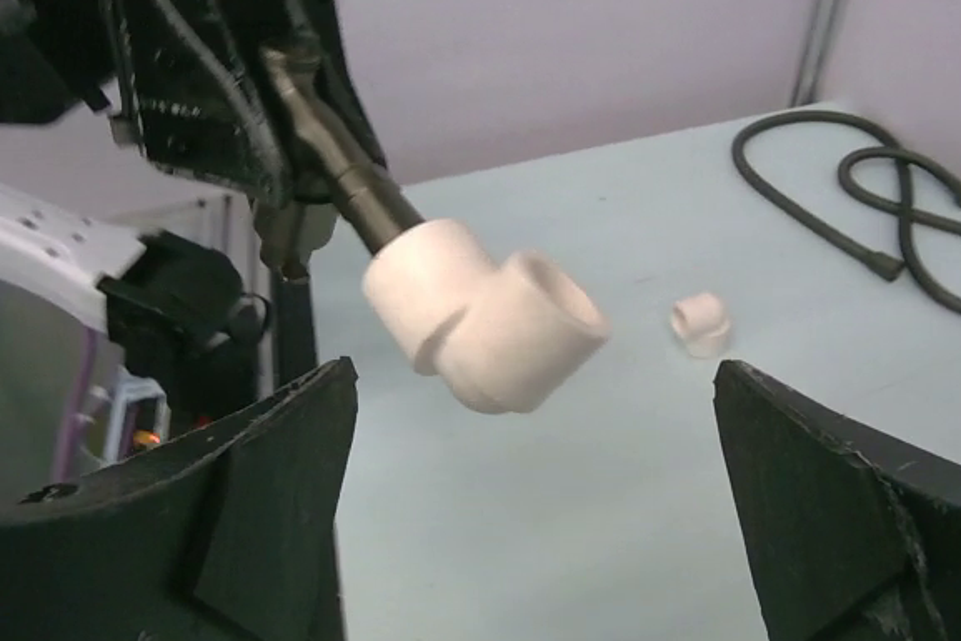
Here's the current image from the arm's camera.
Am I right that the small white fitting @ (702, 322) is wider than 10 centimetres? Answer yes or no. no
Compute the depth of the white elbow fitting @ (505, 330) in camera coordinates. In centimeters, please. 17.6
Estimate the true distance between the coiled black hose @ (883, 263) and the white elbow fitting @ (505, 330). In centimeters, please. 55.0
